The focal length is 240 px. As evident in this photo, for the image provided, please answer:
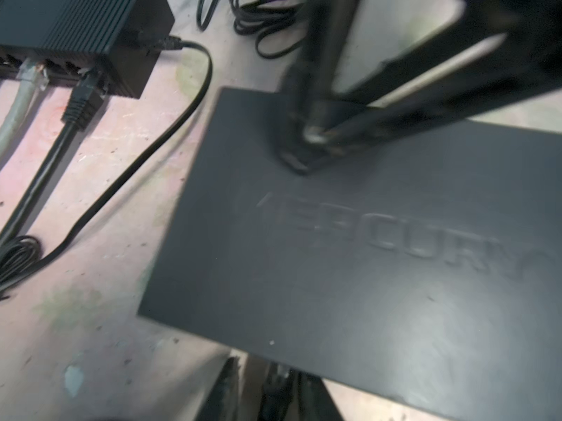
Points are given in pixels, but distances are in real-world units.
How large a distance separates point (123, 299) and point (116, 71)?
4.67 inches

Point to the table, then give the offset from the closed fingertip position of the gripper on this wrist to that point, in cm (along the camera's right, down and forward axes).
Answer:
[102,291], offset (-8.2, -2.0, 1.9)

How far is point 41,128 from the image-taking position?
0.145 metres

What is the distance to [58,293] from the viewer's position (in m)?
0.109

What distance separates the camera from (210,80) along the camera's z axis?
5.93 inches

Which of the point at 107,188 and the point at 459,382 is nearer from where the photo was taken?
the point at 459,382

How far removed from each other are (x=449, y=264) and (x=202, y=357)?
0.107 meters

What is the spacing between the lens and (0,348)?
10.0 cm

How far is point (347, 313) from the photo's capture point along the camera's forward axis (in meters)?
0.084

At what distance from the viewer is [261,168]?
0.107 metres

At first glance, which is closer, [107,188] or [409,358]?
[409,358]

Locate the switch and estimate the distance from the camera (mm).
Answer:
[375,273], 91 mm

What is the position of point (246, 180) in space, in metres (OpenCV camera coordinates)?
(-0.016, -0.012, 0.106)

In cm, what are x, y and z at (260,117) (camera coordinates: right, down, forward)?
(-1.1, -4.1, 11.6)

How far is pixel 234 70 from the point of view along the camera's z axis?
0.513 feet

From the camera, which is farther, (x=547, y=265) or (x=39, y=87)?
(x=39, y=87)

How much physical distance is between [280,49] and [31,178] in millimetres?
170

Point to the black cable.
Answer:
[46, 164]

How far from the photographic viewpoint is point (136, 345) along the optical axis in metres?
0.101

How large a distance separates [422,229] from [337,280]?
40 millimetres
